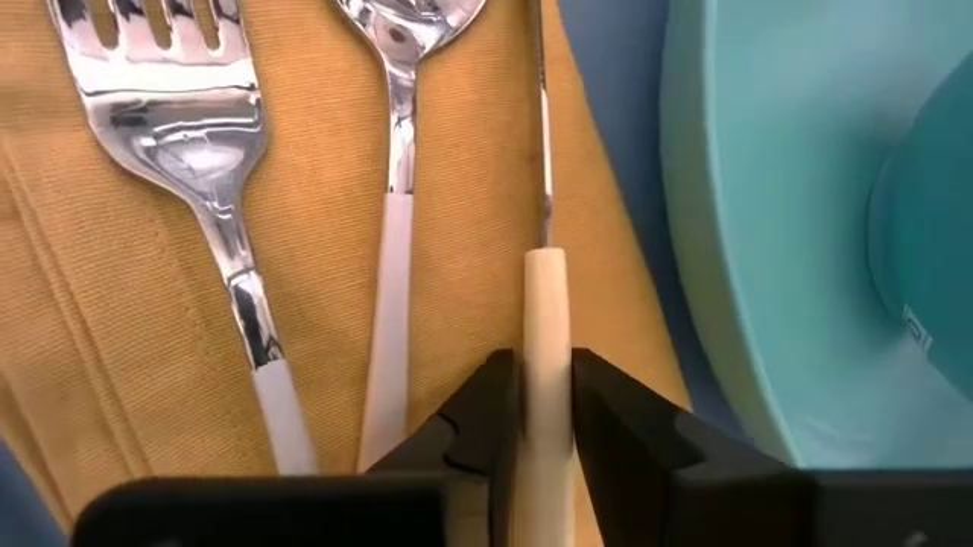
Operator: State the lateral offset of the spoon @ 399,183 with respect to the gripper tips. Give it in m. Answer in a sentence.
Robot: Lining my fingers up with the spoon @ 399,183 takes a sideways move of 0.027 metres to the left.
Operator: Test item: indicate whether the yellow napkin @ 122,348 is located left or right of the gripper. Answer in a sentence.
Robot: For alignment with the yellow napkin @ 122,348, the direction of travel is left.
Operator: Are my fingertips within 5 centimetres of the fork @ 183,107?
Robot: no
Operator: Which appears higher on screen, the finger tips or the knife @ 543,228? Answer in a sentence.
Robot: The knife @ 543,228 is higher in the image.
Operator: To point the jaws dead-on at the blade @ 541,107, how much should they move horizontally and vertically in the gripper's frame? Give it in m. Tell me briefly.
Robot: It's 0.001 metres to the right and 0.054 metres up.
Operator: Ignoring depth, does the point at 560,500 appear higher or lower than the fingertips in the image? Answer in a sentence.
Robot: In the image, the point at 560,500 appears lower than the fingertips.
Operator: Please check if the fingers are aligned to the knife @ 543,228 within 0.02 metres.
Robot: no
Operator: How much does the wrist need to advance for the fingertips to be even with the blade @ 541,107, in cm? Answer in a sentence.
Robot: Moving straight along its axis, the tool tip reaches the level of the blade @ 541,107 after 1.7 centimetres.
